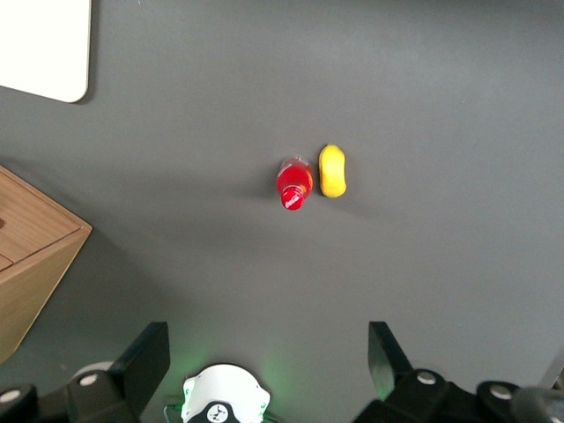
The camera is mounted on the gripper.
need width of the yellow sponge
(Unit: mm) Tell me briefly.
I'd put it at 37 millimeters.

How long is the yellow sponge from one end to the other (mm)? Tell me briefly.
It measures roughly 82 millimeters.

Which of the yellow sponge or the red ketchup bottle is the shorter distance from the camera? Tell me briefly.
That would be the red ketchup bottle.

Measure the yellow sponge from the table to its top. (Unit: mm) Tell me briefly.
Its top is 53 millimeters up.

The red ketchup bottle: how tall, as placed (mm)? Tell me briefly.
It stands 179 millimeters high.

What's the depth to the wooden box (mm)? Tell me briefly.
The depth is 526 millimeters.

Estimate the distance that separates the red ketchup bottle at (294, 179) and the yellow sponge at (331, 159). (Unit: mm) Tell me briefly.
Roughly 107 millimeters.

